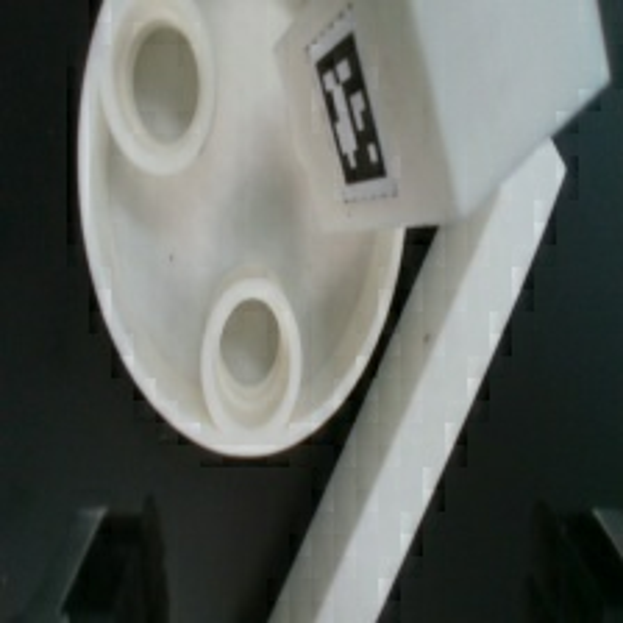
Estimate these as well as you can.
the seat disc at (182, 237) observed depth:
154 mm
the point at (360, 45) observed depth:
96 mm
the point at (207, 596) observed depth:
181 mm
the point at (332, 429) observed depth:
185 mm
the point at (62, 424) observed depth:
161 mm
the point at (435, 296) observed depth:
168 mm
the point at (390, 101) range from camera:
92 mm
the point at (290, 476) range from camera:
183 mm
